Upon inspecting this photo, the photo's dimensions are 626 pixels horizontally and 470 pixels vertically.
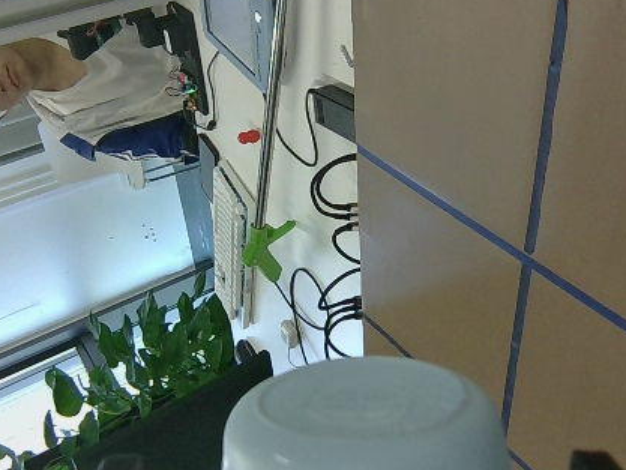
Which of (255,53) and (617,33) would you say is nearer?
(617,33)

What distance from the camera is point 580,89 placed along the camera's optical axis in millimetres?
462

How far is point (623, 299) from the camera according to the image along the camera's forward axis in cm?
50.2

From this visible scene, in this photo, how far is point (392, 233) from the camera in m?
0.74

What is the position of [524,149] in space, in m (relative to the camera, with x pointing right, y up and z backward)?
(0.159, 0.064, -0.527)

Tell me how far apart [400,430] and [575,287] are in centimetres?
44.5

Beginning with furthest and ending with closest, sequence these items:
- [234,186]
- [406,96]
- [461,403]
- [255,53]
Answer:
[234,186] > [255,53] > [406,96] > [461,403]

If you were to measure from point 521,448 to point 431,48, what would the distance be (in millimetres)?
393

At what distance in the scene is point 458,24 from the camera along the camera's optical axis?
53.4 cm

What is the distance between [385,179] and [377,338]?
0.797 feet

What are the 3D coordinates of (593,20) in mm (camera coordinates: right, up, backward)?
(174, 133, -432)

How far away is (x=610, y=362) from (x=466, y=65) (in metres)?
0.25

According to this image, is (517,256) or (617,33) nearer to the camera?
(617,33)

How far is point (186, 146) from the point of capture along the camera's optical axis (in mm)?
1647

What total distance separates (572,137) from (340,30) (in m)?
0.40

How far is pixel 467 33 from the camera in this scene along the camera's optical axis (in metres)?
0.53

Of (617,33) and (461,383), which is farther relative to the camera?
(617,33)

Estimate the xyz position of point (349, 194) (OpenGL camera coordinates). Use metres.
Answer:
(0.046, 0.052, -0.889)

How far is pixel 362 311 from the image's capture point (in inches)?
34.71

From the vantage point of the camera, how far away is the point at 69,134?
5.128 ft

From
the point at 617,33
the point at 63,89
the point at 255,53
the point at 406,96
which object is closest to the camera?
the point at 617,33

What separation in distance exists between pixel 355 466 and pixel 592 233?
0.42 meters

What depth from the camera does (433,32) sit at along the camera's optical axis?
22.15 inches
